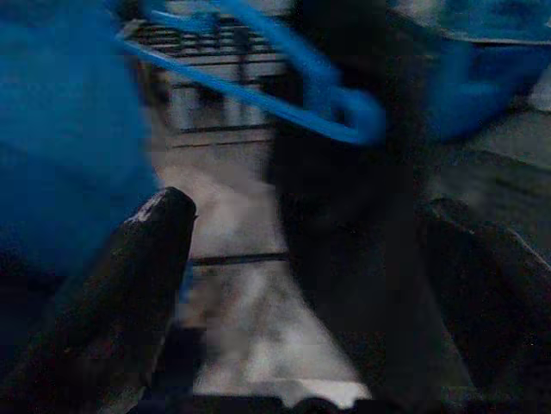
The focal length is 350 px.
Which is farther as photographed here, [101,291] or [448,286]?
[448,286]

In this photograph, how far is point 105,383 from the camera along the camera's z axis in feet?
0.201

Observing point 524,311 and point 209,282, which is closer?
point 524,311

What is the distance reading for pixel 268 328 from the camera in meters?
0.845

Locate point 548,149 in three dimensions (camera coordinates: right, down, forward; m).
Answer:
(0.342, -0.068, 0.435)

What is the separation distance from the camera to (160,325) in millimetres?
76

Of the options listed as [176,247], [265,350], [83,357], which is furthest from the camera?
[265,350]

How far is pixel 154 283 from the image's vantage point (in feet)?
0.239

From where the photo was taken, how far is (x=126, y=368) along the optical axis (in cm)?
6.5

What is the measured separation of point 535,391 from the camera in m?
0.059

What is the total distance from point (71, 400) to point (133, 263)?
2.4 cm

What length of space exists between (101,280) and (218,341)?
0.835 meters

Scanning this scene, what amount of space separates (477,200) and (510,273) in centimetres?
57.8

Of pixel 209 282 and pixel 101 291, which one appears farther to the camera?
pixel 209 282

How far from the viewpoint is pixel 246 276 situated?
3.148 feet

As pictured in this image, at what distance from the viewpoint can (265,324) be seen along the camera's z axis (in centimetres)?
85.1

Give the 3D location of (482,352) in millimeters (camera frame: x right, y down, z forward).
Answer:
(43, 31, 72)

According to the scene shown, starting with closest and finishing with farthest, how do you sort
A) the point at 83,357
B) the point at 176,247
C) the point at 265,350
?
the point at 83,357 → the point at 176,247 → the point at 265,350

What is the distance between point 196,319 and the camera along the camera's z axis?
2.870ft

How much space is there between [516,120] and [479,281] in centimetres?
53.5

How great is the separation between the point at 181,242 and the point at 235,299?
2.817 feet

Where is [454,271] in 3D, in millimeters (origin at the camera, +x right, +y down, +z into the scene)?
(42, 16, 82)

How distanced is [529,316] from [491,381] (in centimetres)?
1.7
